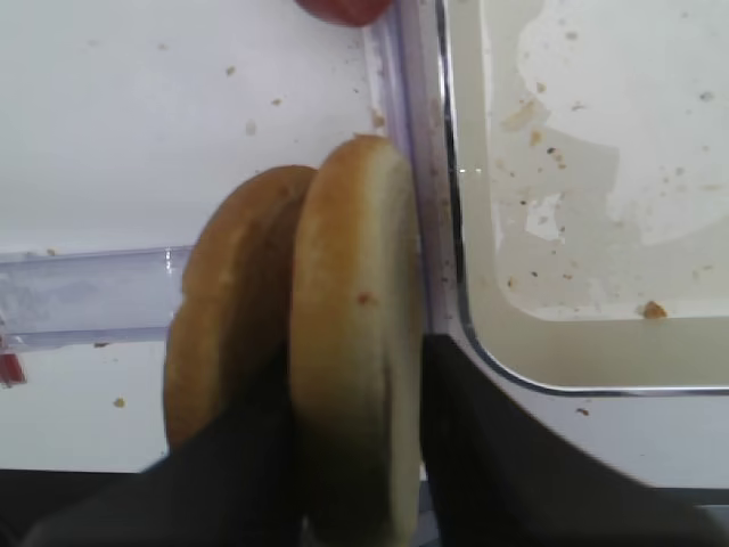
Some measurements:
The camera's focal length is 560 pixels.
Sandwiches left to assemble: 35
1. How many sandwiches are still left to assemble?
35 sandwiches
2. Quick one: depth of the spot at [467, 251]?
about 17.3 cm
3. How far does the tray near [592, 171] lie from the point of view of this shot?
about 15.9 cm
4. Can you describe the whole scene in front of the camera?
Dark, blurry gripper fingers reach in from the bottom edge around a golden-brown bread bun, with another rounded brown piece beside it. They are over a white surface with clear plastic dividers, and a cream-coloured tray sits on the right. Crumbs are scattered around, and part of a red object shows at the top.
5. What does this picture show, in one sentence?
It shows a close-up of bread buns at dark gripper fingers, above crumb-covered white and cream surfaces.
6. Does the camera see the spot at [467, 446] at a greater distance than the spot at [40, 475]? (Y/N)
N
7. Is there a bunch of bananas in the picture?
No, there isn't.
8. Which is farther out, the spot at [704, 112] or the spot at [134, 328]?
the spot at [134, 328]
